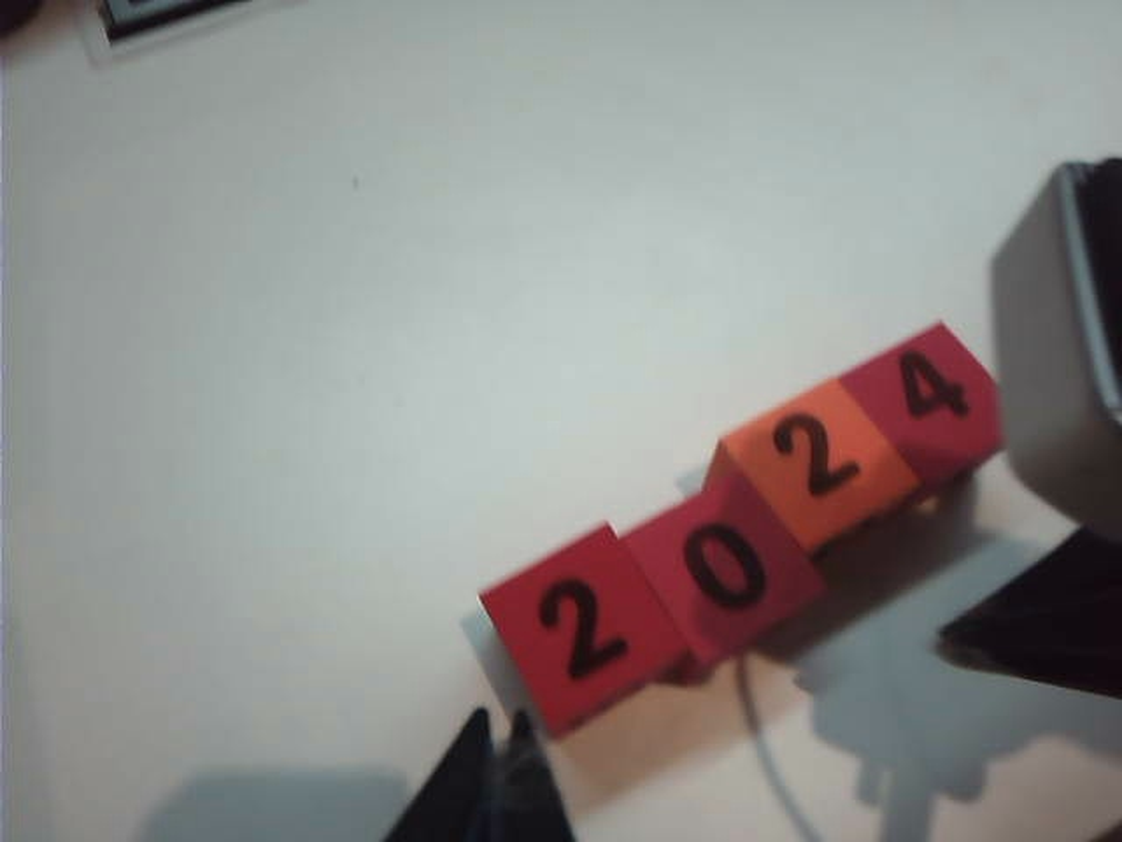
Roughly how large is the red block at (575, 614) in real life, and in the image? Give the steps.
Physical span ~ 5.0 cm
Opposite edges: (545, 559), (621, 696)
Span in pixels = sqrt((621 - 545)**2 + (696 - 559)**2) = 157 px
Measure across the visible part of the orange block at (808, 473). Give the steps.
Physical span ~ 4.9 cm
Opposite edges: (773, 411), (841, 533)
Span in pixels = sqrt((841 - 773)**2 + (533 - 411)**2) = 140 px
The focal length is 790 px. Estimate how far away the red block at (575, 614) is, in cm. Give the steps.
Depth = focal length * physical span / span in pixels = 790 * 5.0 / 157 = 25.2 cm
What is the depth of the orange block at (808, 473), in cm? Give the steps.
Depth = focal length * physical span / span in pixels = 790 * 4.9 / 140 = 27.7 cm
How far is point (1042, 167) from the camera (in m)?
0.405
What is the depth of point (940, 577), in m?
0.311
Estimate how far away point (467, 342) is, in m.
0.366
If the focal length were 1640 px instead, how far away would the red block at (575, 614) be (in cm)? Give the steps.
Depth = focal length * physical span / span in pixels = 1640 * 5.0 / 157 = 52.2 cm
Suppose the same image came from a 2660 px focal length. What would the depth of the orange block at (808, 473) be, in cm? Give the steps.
Depth = focal length * physical span / span in pixels = 2660 * 4.9 / 140 = 93.1 cm
